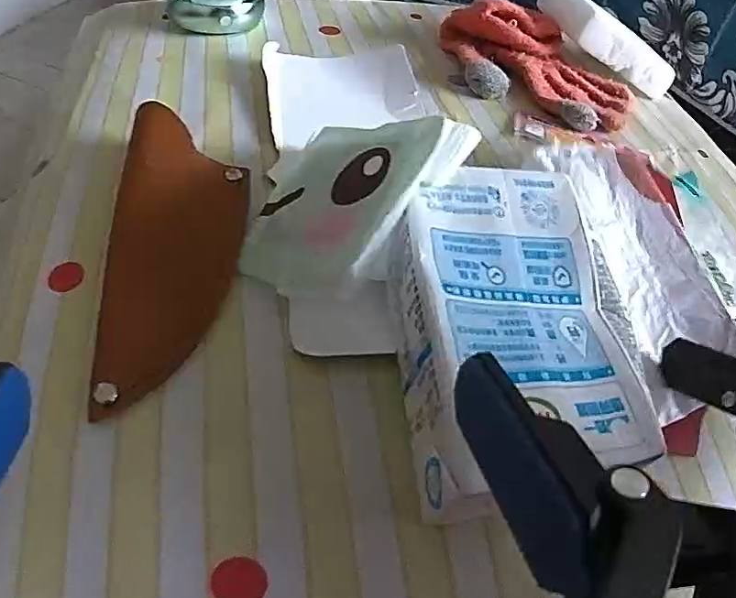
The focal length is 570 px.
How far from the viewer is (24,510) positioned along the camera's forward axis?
0.14 m

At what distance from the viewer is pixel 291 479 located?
16.1cm

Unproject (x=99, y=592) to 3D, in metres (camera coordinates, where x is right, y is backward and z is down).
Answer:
(-0.067, -0.127, 0.083)

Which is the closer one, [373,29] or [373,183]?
[373,183]

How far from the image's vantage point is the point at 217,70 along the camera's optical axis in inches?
11.85

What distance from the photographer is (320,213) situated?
0.19 metres

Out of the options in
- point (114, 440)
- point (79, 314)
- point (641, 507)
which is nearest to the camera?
point (641, 507)

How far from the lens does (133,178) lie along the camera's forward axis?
20.6cm

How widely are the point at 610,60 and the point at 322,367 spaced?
0.30 m

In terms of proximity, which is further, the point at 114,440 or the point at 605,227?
the point at 605,227

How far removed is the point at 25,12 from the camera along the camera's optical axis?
1.12 meters

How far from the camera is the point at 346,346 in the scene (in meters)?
0.19

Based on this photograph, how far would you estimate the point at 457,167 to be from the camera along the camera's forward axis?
0.594 ft

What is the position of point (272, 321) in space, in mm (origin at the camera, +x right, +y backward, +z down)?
(-33, -196, 8)

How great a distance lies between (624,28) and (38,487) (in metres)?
0.43

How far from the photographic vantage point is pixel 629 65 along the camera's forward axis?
34.6cm

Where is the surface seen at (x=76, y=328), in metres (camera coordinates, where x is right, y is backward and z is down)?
(-0.101, -0.179, 0.013)

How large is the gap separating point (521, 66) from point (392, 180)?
20.7 cm

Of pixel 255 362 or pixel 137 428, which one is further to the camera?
pixel 255 362

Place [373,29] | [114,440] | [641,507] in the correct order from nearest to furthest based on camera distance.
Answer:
[641,507] → [114,440] → [373,29]

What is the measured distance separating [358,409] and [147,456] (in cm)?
6.7

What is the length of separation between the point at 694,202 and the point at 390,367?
19.9 cm

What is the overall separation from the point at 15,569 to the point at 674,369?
0.22m
